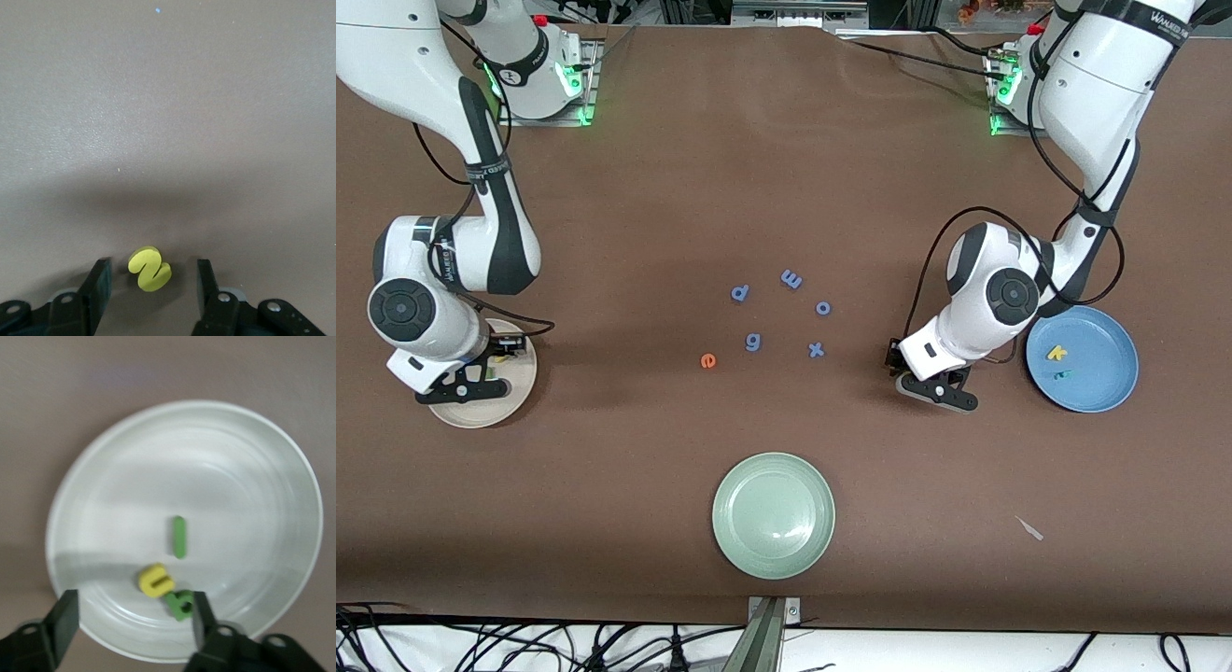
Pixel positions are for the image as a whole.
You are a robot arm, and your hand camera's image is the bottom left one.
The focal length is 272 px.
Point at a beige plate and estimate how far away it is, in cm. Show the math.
Position in the image: (139, 475)
Edges: (50, 577), (316, 481)
Size in the image = √((316 - 50)² + (577 - 481)²) = 283 px
Actual size ≈ 19.5 cm
Distance from the camera = focal length · actual size / size in the image = 272 · 19.5 / 283 = 18.7 cm
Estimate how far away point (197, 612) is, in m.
0.134
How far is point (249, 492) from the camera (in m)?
0.206
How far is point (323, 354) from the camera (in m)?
0.193
